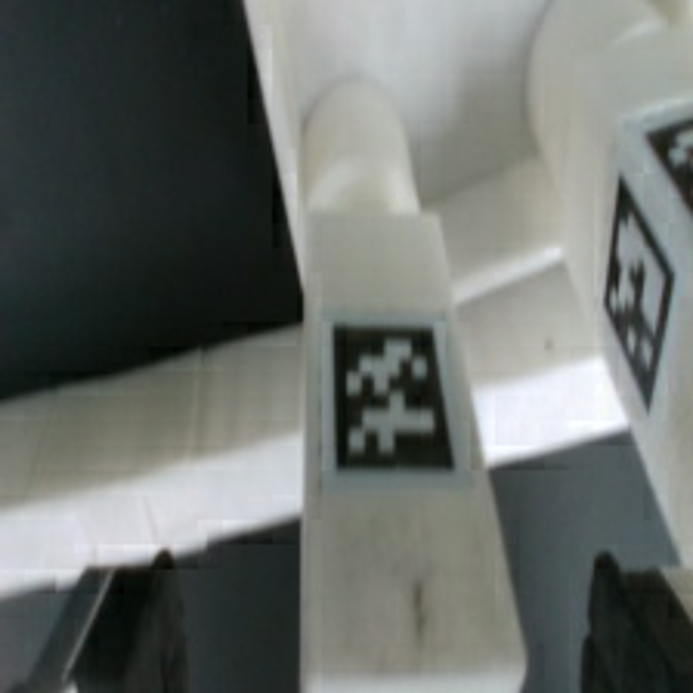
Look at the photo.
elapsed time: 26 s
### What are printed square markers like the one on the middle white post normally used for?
They are normally used to help cameras identify and track an object's position and orientation.

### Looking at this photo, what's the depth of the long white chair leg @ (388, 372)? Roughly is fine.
4 in

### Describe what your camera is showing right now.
A white post with a square patterned marker on its face stands in the middle, with another marked white part at the right. Pale pieces run behind them against dark surfaces. Dark gripper fingers show at the bottom left and bottom right.

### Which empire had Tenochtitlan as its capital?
The Aztec Empire

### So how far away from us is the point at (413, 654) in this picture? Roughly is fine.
3 in

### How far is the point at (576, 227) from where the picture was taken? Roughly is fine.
5 in

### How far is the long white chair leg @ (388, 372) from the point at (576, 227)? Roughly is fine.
3 in

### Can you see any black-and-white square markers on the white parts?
Yes, there are black-and-white square markers on the white parts.

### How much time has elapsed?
26 seconds have elapsed.

